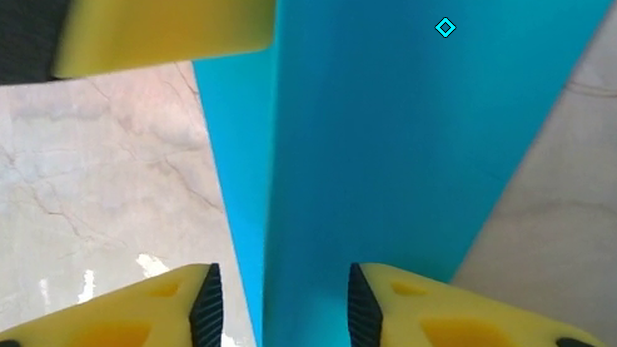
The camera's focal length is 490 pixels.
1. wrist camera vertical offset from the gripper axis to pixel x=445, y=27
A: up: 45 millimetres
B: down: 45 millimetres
A
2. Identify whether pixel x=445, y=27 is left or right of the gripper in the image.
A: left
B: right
B
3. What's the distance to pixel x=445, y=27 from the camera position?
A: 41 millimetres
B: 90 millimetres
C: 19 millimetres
B
